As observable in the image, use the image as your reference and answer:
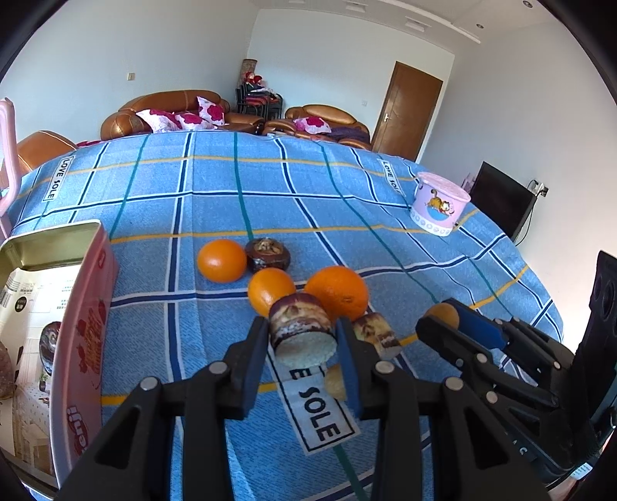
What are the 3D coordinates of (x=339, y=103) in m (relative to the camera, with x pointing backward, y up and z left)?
(-3.295, 2.726, -0.637)

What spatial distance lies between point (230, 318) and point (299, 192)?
227mm

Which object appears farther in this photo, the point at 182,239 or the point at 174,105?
the point at 174,105

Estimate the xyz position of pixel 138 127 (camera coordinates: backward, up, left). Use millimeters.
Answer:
(-1489, 1240, 1486)

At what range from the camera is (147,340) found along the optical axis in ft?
0.416

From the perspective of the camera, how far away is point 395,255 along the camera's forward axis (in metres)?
0.267

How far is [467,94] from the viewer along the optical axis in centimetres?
213.2

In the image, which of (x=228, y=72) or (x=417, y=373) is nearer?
(x=417, y=373)

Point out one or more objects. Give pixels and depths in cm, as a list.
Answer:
- smaller orange (269,289): 15.7 cm
- desk (216,215): 24.8 cm
- dark brown round fruit (267,255): 19.3 cm

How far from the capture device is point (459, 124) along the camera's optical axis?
2.455m

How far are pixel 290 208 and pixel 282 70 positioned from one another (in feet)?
14.147

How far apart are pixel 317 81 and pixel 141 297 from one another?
4.325 meters

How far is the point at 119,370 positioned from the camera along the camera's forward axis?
0.344 ft

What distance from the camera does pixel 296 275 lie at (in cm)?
20.9

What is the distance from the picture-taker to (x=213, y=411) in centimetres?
5.7

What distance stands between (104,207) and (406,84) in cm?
445.8

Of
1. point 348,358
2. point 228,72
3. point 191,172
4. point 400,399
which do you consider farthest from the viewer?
point 228,72

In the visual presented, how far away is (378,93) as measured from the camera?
307.5 centimetres
